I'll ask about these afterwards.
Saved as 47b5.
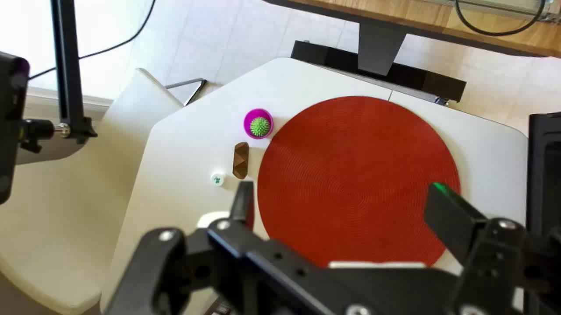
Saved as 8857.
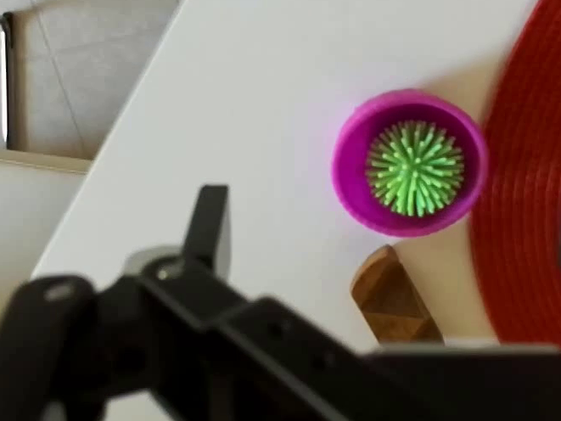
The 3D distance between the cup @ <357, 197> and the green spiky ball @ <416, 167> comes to 0.026 m.
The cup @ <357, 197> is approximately 0.058 m in width.
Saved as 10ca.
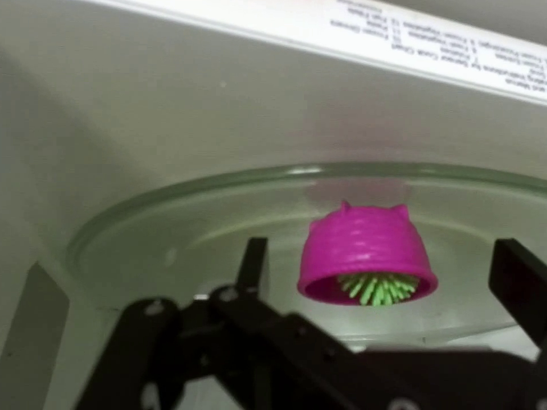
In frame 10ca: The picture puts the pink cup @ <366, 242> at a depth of 0.172 m.
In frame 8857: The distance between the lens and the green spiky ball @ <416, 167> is 0.237 m.
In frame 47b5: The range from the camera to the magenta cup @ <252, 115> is 0.613 m.
